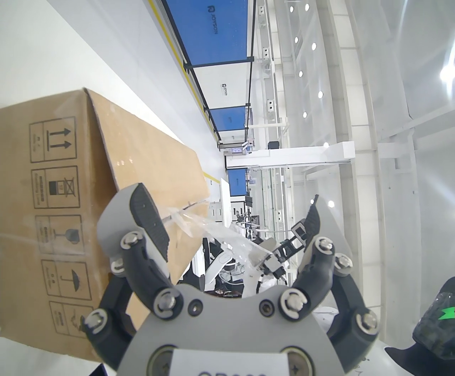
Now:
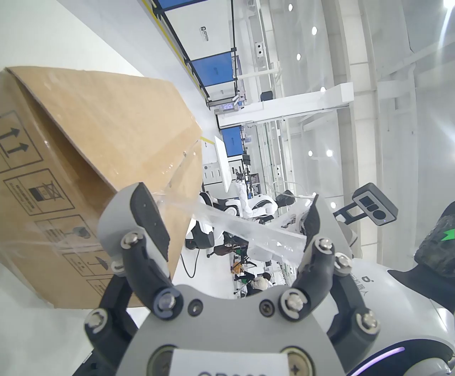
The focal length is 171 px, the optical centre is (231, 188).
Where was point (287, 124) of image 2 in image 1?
[291, 172]
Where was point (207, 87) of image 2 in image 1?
[220, 132]
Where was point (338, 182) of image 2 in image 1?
hidden
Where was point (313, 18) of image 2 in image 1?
[320, 84]
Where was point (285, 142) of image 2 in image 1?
[288, 188]
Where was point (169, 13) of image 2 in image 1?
[196, 69]
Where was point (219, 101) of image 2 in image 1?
[229, 145]
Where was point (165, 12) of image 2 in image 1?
[194, 68]
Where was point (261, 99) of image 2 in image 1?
[268, 147]
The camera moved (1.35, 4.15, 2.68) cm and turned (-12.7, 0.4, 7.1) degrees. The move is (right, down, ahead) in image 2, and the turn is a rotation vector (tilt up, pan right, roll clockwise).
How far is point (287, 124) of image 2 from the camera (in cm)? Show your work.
In image 1: (291, 172)
Lens distortion: small
With the camera's turn undone = (291, 172) rotated by (12.7, -0.4, -7.1) degrees = (288, 125)
Disparity in x = 288 - 287 = 1 px, too small to triangulate
Depth by eye ~ 656.8 cm
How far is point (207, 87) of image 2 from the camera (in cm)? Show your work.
In image 1: (220, 132)
Lens distortion: small
With the camera's turn undone = (220, 132) rotated by (12.7, -0.4, -7.1) degrees = (207, 88)
Disparity in y = 88 - 87 = 1 px, too small to triangulate
Depth by eye ~ 502.0 cm
